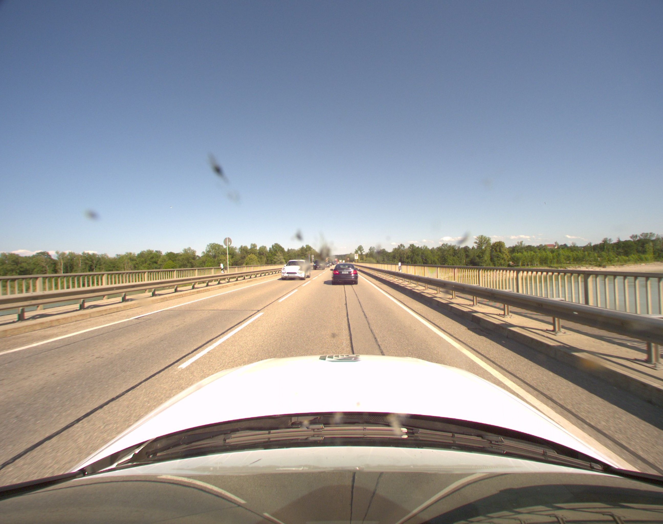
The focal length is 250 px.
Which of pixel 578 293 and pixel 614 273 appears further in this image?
pixel 578 293

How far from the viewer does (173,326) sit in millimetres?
6006

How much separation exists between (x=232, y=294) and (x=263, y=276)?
11.6 metres

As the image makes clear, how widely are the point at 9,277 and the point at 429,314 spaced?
1096 cm

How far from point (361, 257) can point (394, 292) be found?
65.5 meters

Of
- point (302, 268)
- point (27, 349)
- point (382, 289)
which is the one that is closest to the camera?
point (27, 349)

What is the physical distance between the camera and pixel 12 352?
13.9 feet

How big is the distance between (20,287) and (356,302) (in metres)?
9.43

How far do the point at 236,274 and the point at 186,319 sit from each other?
34.9ft

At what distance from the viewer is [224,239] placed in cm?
1641

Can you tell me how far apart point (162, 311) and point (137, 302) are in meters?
1.86

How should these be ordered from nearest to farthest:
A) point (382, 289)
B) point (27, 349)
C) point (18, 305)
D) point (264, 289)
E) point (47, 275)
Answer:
1. point (27, 349)
2. point (18, 305)
3. point (47, 275)
4. point (382, 289)
5. point (264, 289)

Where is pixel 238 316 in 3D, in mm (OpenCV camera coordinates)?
(-2711, 1526, 6872)

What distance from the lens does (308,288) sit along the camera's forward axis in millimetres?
13776

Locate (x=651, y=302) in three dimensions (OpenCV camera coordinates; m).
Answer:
(4.98, 0.65, 3.92)

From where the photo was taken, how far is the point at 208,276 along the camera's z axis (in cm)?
1325

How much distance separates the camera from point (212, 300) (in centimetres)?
978

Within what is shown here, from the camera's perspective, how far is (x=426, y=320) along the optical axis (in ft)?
20.4

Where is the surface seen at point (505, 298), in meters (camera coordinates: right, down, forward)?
(3.59, 0.79, 5.25)

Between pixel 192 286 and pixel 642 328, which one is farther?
pixel 192 286

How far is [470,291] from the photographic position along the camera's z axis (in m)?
6.64

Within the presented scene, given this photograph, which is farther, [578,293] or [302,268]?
[302,268]

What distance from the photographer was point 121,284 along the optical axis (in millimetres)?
9728
